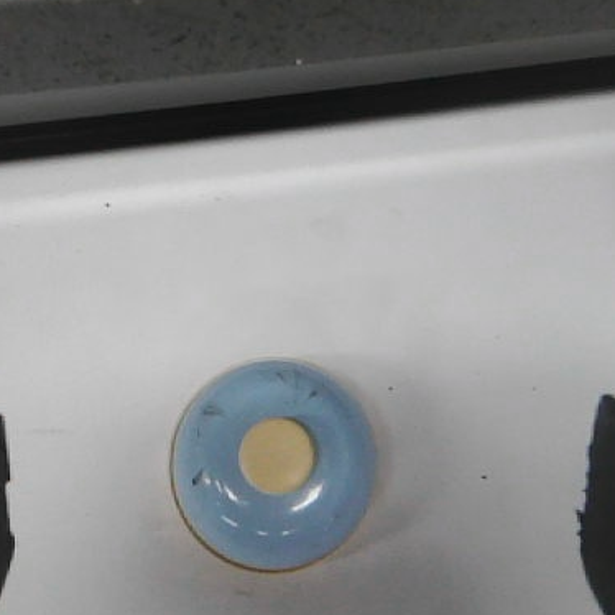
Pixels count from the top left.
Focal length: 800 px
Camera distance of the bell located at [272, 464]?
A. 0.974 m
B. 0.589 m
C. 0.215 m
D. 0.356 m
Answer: C.
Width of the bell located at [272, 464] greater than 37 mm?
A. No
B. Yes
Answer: B.
